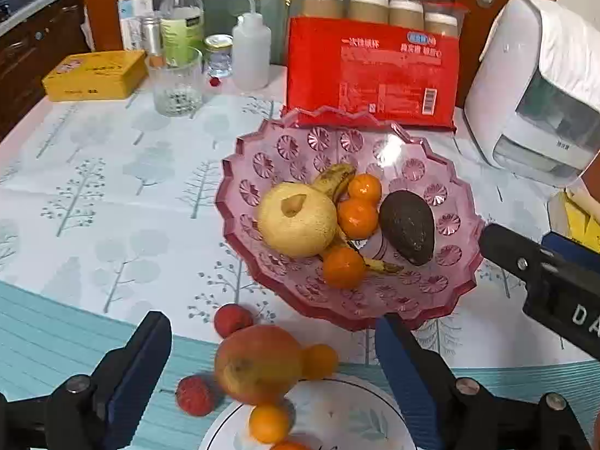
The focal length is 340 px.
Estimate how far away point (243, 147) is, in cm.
34.2
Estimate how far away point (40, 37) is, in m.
1.08
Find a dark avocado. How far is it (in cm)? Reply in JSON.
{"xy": [407, 227], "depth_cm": 31.0}
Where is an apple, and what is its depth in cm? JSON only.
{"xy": [258, 363], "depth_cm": 22.2}
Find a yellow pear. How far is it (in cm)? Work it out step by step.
Location: (296, 219)
Endpoints: (256, 221), (336, 219)
Size in pixels = √((336 - 256)² + (221 - 219)²) = 80 px
Actual size ≈ 6.9 cm
Distance = focal length × actual size / size in pixels = 340 × 6.9 / 80 = 29.3 cm
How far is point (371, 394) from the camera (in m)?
0.27
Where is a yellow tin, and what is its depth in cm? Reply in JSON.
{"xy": [94, 77], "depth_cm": 46.7}
